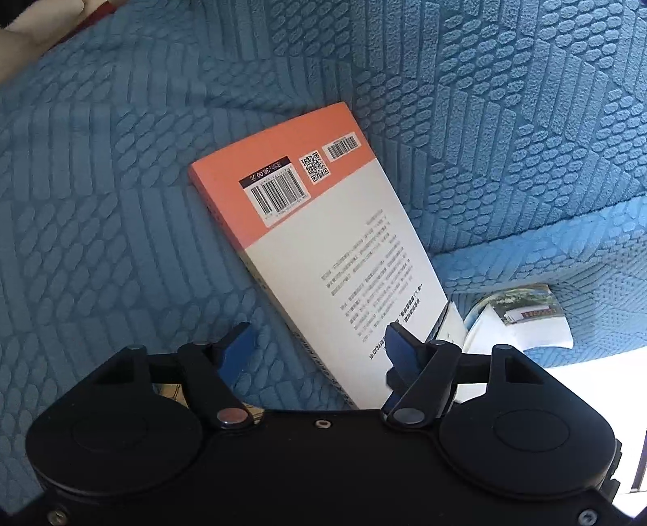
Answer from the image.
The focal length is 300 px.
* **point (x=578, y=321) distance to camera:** 289 mm
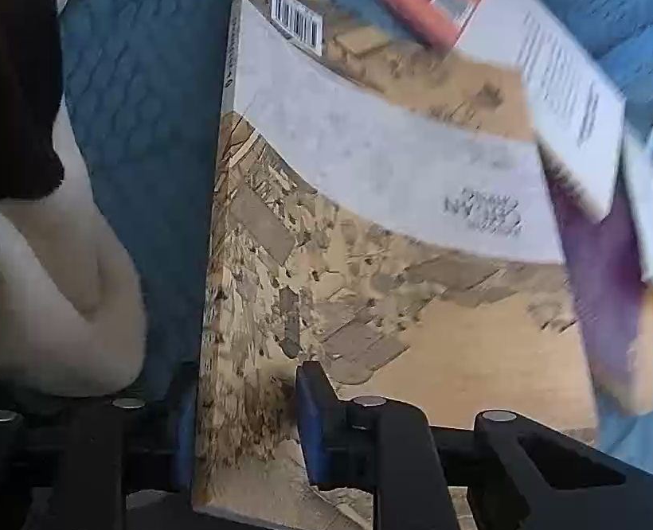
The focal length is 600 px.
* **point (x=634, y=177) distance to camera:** 477 mm
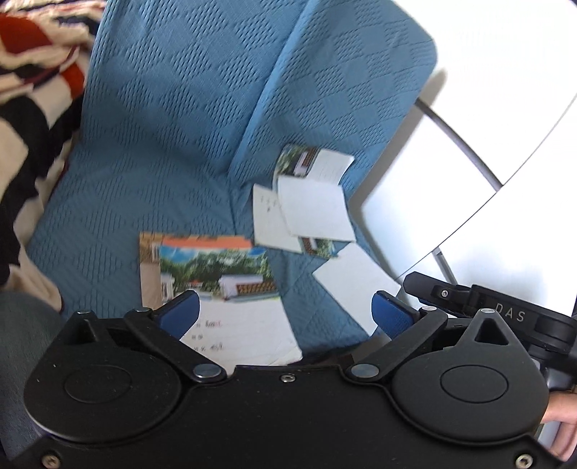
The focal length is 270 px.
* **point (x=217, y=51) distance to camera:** 406 mm
